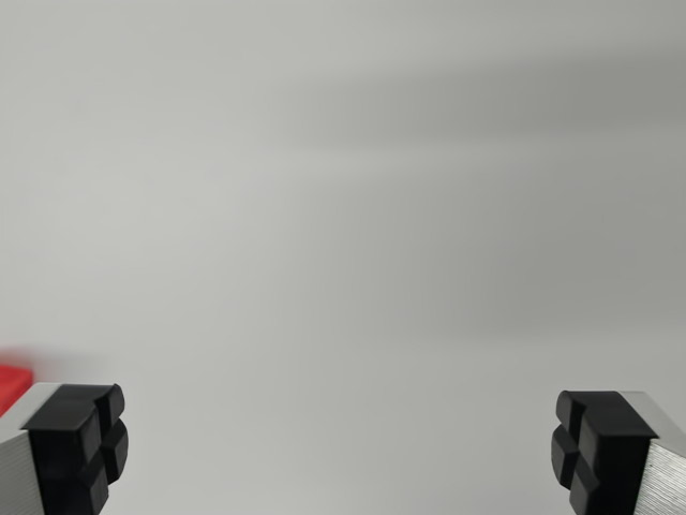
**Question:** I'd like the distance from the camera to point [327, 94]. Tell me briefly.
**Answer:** About 40.6 cm.

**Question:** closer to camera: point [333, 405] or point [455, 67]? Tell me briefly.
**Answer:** Point [455, 67] is closer to the camera.

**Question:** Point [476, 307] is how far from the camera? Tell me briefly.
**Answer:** Its depth is about 44.8 cm.

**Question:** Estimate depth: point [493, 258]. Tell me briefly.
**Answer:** I'd estimate 43.8 cm.

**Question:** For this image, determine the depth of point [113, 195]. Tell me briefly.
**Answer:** It's roughly 42.2 cm from the lens.

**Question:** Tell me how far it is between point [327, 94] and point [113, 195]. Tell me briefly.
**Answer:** I get 18.3 cm.

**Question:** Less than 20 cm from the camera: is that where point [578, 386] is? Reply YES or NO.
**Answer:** NO

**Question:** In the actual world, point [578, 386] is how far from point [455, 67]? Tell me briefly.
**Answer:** My estimate is 28.3 cm.

